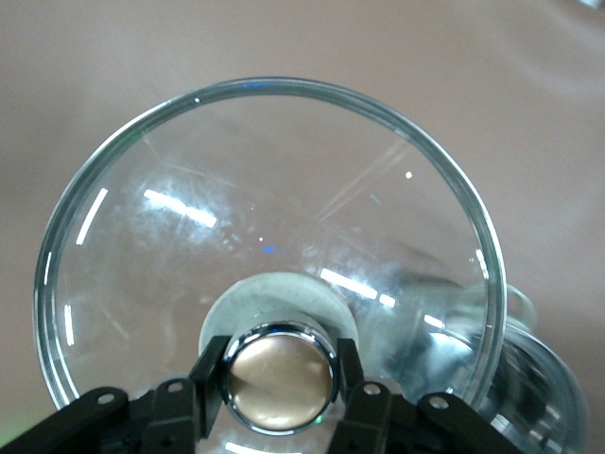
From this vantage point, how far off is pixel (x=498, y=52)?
I'd estimate 44.3 cm.
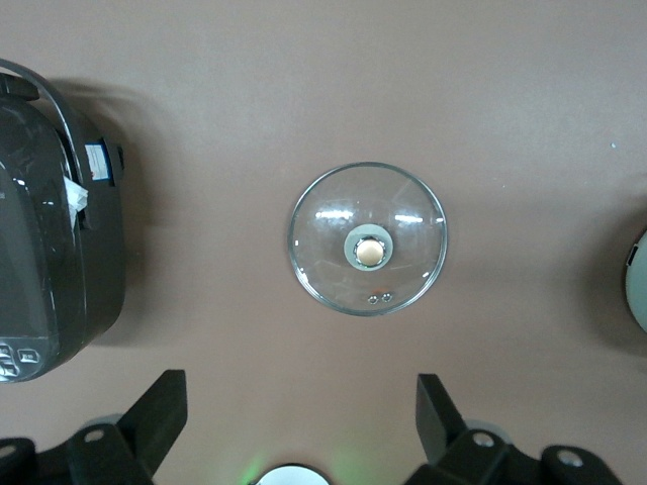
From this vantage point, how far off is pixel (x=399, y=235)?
I'd estimate 59.6 cm.
